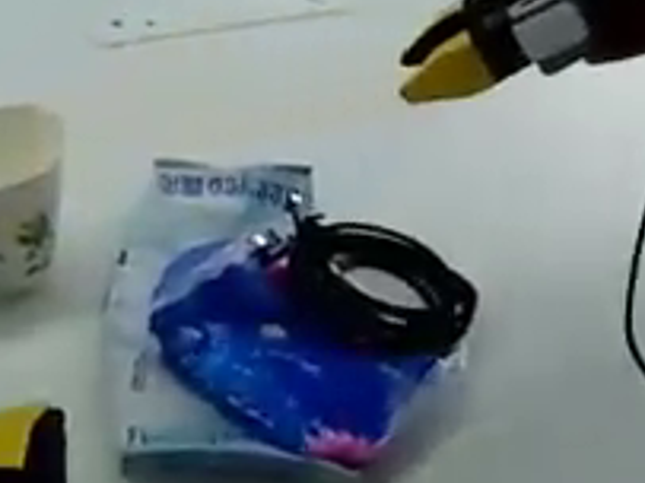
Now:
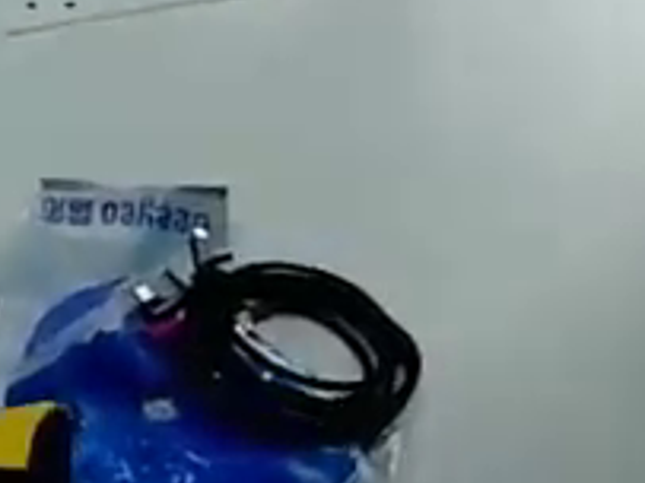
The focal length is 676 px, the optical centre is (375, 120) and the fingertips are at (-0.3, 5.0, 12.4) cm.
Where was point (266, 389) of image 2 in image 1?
[360, 311]
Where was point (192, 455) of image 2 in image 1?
[302, 363]
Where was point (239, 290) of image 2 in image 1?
[330, 243]
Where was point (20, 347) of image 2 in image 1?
[151, 289]
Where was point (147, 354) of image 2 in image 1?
[264, 286]
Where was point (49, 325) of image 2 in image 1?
[174, 271]
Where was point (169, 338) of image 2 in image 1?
[278, 276]
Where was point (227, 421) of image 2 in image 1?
[327, 337]
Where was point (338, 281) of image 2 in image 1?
[405, 239]
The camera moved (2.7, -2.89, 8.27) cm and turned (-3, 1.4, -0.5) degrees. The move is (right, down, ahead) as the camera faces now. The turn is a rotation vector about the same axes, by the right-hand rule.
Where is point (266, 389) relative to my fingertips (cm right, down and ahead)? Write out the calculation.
Match in image 1: (360, 311)
Lens distortion: too large to triangulate
Depth by eye ≈ 25.6 cm
Right of the camera ≈ -4.4 cm
Down from the camera ≈ 10.9 cm
Offset = (right, down, depth) - fingertips = (-4.4, 10.9, 25.6) - (-0.3, 5.0, 12.4) = (-4.1, 5.9, 13.2) cm
Is that point where the fingertips would close? no
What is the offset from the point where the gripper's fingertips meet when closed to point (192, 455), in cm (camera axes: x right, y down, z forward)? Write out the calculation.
Match in image 1: (302, 363)
Lens distortion: too large to triangulate
Depth by eye ≈ 22.8 cm
Right of the camera ≈ -7.0 cm
Down from the camera ≈ 12.8 cm
Offset = (right, down, depth) - fingertips = (-7.0, 12.8, 22.8) - (-0.3, 5.0, 12.4) = (-6.7, 7.8, 10.4) cm
Is that point where the fingertips would close? no
